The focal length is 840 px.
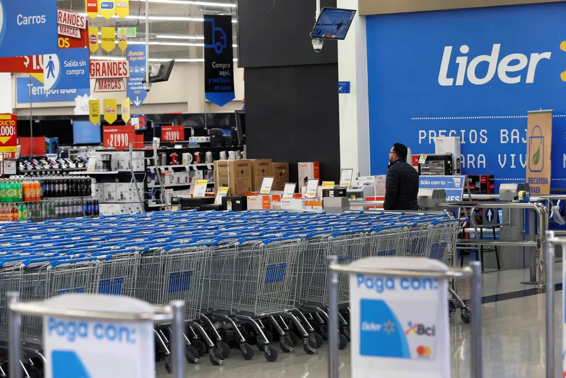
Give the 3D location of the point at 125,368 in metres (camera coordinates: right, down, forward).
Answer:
(-0.45, 0.51, 2.42)

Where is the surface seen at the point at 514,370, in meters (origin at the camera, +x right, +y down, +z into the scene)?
(1.67, 1.30, 6.07)

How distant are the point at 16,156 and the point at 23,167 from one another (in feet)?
6.24

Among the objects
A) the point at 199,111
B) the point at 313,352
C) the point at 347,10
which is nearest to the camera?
the point at 313,352

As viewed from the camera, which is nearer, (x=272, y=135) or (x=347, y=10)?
(x=347, y=10)

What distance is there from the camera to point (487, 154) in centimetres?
1259

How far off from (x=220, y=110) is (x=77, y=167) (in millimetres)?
18166

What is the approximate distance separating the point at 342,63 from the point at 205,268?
758 centimetres

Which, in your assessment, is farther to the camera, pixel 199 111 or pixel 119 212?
pixel 199 111

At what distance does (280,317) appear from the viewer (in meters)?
6.86

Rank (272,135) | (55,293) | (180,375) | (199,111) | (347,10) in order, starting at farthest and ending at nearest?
(199,111), (272,135), (347,10), (55,293), (180,375)

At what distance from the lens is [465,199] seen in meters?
11.4

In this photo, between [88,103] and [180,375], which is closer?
[180,375]

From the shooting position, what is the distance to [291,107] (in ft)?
46.4

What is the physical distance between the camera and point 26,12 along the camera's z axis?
9131 mm

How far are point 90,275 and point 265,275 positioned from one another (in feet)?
4.57

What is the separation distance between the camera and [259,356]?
666cm

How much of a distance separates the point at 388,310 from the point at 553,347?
1178 millimetres

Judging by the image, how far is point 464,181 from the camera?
10565 mm

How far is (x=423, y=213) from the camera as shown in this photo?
8.59 meters

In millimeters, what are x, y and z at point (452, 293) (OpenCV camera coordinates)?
(1616, 993, 8079)

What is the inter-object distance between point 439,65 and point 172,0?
8053mm

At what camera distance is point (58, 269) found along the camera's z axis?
5474 millimetres
